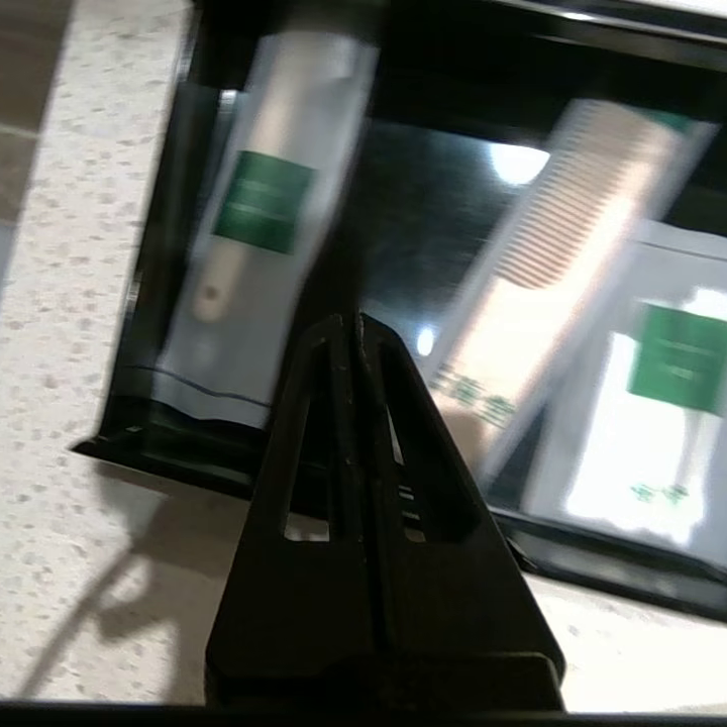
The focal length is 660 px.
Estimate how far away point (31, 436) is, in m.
0.240
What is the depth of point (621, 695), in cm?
21.7
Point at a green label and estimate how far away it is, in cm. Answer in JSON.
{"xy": [688, 403], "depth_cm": 19.8}
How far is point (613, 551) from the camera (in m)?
0.198
